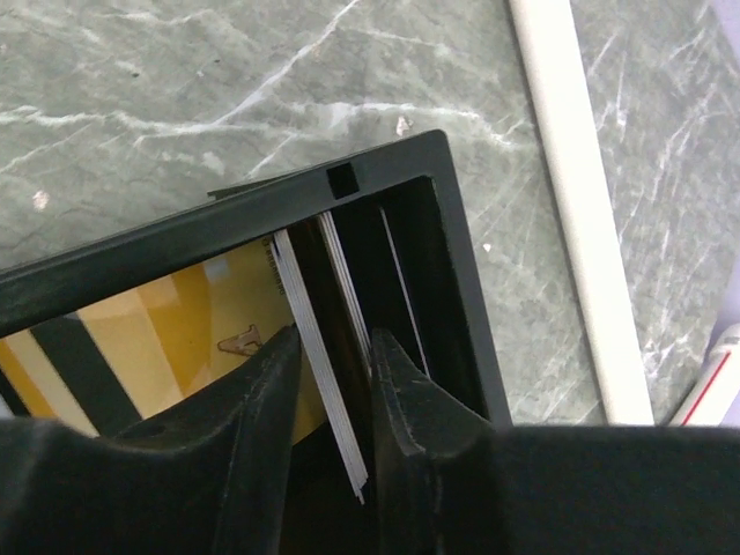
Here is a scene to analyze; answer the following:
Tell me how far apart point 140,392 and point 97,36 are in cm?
11.2

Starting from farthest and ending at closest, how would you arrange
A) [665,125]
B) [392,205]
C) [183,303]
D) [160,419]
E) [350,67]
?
[665,125] → [350,67] → [183,303] → [392,205] → [160,419]

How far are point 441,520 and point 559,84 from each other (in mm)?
244

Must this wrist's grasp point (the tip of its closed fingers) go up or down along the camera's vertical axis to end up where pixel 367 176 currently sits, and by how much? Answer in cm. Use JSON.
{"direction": "up", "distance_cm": 4.2}

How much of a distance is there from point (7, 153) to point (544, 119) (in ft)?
0.756

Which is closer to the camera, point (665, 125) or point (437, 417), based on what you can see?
point (437, 417)

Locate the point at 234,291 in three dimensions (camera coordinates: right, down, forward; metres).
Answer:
(-0.048, 0.005, 0.177)

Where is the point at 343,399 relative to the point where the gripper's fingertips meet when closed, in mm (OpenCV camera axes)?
(2, 23, 21)

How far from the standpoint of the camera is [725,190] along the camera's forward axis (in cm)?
40.7

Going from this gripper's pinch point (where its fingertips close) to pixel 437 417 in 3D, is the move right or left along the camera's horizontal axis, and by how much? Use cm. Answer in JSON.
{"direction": "right", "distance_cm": 2.2}

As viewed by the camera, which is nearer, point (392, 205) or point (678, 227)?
point (392, 205)

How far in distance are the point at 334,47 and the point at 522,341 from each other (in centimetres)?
17.6

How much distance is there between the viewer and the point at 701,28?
0.364 metres

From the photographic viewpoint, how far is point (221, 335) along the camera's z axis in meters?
0.175

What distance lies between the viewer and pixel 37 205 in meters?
0.144

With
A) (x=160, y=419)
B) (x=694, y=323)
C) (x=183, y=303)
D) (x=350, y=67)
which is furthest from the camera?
(x=694, y=323)

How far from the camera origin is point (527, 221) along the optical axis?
0.887 ft

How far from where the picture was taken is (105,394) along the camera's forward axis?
0.154 m

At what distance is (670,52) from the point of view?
0.343 metres

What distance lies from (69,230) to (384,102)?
5.14 inches

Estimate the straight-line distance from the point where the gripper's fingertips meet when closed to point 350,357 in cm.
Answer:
1.4

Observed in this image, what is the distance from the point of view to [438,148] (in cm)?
12.9

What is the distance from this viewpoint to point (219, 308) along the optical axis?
17.4cm

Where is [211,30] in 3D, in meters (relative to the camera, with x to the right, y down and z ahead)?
(-0.055, -0.084, 0.169)

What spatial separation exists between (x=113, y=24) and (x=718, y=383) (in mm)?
448

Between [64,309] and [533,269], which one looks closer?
[64,309]

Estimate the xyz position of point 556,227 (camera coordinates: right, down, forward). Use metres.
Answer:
(0.105, -0.028, 0.285)
